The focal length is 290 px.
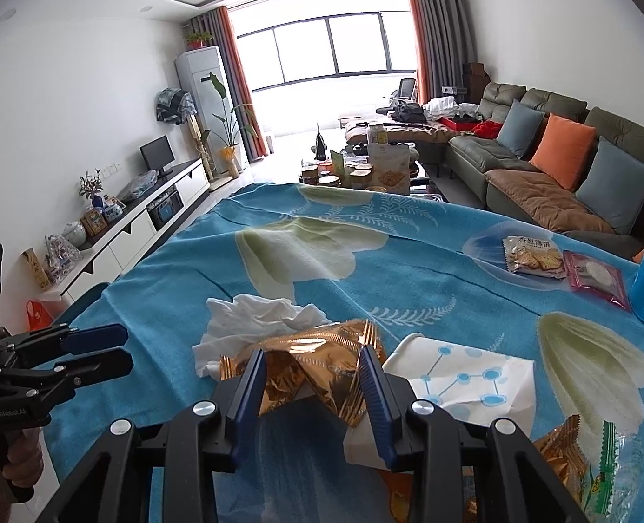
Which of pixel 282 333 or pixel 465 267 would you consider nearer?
pixel 282 333

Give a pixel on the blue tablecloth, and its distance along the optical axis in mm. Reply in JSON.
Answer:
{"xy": [355, 270], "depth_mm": 236}

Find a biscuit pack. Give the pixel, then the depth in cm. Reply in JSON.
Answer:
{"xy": [530, 253], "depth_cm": 20.2}

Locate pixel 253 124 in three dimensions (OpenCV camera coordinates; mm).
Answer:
(-835, -1723, 3204)

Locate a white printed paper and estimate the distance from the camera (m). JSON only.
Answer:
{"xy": [457, 376], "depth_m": 0.100}

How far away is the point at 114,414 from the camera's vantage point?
13.9 centimetres

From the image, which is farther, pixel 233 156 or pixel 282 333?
pixel 233 156

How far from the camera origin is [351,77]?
382.8 cm

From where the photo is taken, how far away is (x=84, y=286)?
4.015 feet

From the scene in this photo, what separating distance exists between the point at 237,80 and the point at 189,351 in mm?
3632

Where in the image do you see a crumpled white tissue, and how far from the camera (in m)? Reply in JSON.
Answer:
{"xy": [258, 323], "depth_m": 0.173}

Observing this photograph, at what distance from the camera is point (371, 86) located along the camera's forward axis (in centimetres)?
386.0

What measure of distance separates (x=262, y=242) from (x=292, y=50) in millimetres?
4685

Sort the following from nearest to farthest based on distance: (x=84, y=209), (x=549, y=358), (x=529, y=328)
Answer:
(x=549, y=358)
(x=529, y=328)
(x=84, y=209)

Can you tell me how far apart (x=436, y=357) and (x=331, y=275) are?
0.13m

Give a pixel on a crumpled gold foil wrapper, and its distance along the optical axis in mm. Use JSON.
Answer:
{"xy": [309, 373], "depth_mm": 117}

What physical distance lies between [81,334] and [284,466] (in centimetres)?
17.9

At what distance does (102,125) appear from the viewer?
1.62m

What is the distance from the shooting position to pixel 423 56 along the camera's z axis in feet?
8.06

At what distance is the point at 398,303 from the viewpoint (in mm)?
198

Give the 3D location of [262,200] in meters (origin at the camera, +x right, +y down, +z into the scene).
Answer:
(-0.081, -0.086, 0.387)

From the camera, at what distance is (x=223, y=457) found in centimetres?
5.8

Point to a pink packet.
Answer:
(594, 280)
